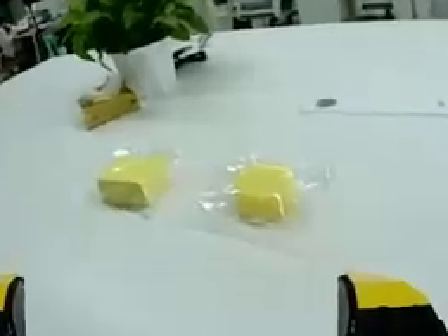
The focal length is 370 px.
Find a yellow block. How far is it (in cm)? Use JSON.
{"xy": [265, 186], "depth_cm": 41.1}
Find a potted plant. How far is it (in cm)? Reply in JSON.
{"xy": [127, 21], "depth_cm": 74.4}
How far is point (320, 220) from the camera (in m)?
0.381
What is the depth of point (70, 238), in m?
0.476
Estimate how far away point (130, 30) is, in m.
0.814
